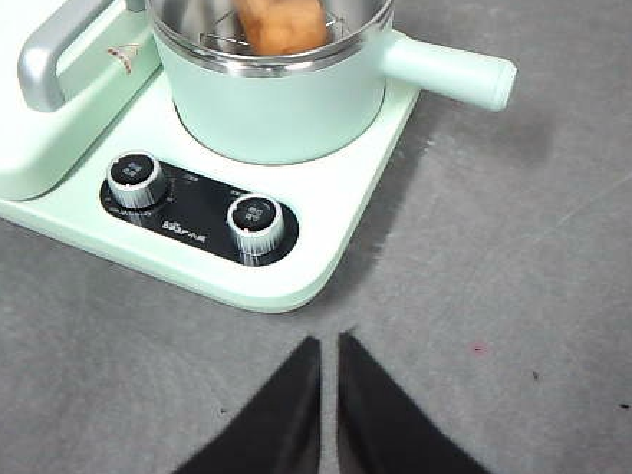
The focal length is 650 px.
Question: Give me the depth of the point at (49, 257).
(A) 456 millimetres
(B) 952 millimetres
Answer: A

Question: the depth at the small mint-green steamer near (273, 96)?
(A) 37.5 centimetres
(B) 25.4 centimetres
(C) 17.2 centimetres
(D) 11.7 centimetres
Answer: A

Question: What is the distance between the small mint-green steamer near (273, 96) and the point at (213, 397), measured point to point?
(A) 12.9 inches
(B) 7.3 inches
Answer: B

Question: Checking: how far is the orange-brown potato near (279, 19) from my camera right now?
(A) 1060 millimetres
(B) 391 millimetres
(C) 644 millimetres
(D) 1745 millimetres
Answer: B

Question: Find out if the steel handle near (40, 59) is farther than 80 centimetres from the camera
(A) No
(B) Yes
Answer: A

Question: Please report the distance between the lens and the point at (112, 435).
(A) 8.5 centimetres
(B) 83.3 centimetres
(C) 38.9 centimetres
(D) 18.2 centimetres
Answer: C

